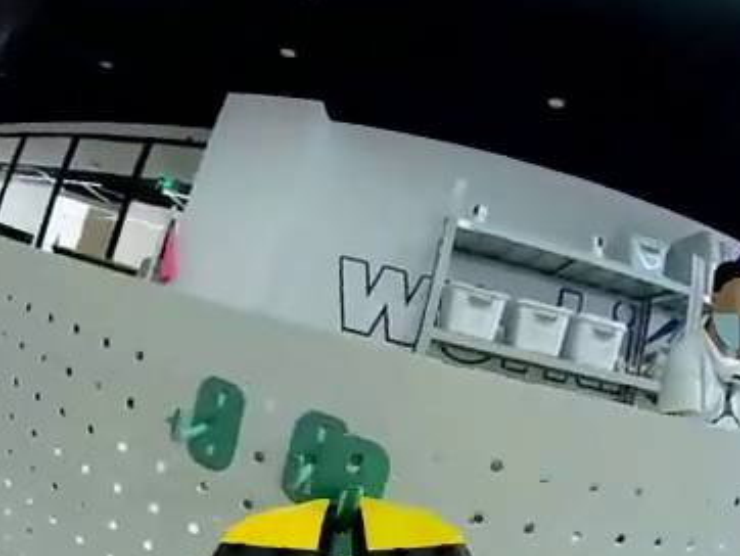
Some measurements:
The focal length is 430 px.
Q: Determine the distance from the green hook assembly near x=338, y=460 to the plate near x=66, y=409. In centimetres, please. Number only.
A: 16.3
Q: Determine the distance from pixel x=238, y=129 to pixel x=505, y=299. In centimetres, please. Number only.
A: 212.3
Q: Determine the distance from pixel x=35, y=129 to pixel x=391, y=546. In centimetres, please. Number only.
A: 566.7
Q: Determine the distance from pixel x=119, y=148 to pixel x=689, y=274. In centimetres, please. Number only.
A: 479.1
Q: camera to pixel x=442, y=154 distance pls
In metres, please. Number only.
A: 2.839
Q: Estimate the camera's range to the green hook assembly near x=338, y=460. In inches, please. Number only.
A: 6.9
